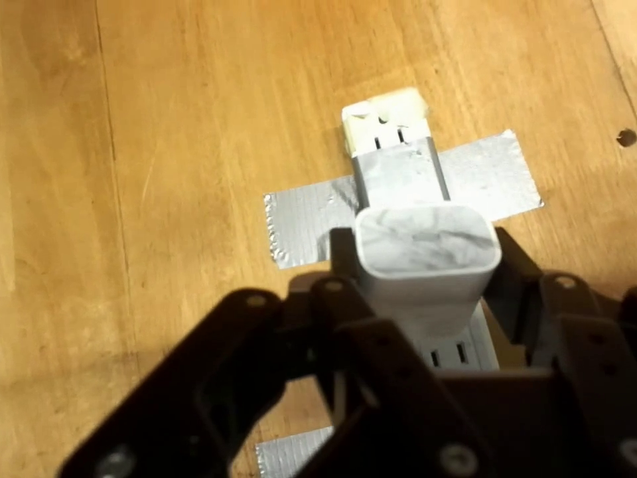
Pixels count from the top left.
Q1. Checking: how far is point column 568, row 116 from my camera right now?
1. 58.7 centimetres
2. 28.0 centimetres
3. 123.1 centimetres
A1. 2

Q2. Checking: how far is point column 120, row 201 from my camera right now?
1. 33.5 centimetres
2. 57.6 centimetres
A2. 1

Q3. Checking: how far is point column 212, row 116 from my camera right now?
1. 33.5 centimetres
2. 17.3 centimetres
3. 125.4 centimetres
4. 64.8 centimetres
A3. 1

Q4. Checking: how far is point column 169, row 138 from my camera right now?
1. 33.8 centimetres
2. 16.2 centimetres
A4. 1

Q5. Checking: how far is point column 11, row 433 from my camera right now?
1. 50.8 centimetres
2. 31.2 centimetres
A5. 2

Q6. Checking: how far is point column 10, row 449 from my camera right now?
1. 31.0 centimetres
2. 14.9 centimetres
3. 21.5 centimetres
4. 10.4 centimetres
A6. 1

